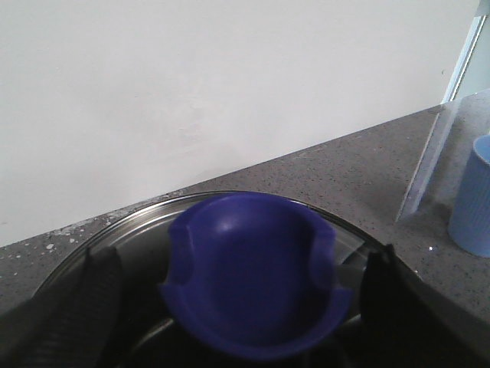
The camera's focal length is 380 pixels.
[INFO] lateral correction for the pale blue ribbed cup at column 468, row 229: Right.
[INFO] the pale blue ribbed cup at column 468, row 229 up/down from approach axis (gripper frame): 122 mm down.
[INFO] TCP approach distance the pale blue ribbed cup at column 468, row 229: 241 mm.
